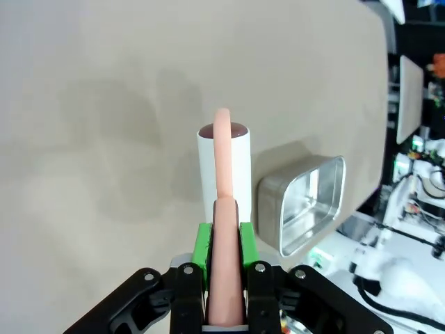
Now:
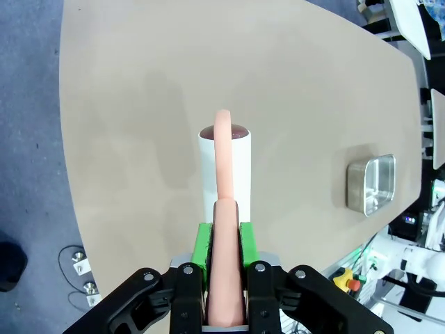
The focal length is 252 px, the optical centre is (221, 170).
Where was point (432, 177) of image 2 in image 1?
[394, 151]
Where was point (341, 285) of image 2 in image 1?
hidden
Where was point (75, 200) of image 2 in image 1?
out of view
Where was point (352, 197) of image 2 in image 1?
[264, 228]
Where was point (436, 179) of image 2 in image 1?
[398, 153]
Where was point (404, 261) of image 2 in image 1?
[353, 265]
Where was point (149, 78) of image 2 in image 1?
out of view
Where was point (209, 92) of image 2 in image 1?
out of view
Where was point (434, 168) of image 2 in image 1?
[398, 142]
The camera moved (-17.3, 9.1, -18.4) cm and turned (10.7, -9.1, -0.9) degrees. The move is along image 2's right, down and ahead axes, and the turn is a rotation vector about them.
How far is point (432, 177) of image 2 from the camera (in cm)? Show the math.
In image 1: (394, 151)
Lens distortion: too large to triangulate
Depth ≈ 145.8 cm
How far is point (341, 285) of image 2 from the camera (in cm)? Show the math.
In image 1: hidden, so can't triangulate
Depth ≈ 72.9 cm
